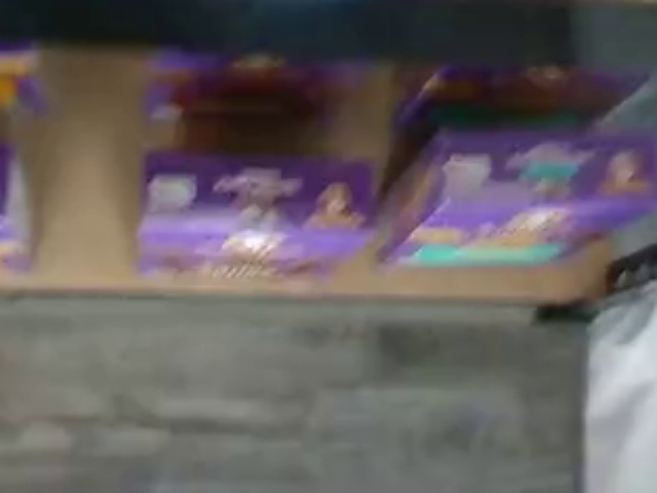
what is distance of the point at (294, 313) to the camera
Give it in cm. 101.6
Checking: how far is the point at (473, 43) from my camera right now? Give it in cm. 34.6
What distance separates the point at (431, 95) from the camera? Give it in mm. 877
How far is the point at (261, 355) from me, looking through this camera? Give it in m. 1.007
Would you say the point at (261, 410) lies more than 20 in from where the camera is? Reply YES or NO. YES.
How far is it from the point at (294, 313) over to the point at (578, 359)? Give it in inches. 9.3
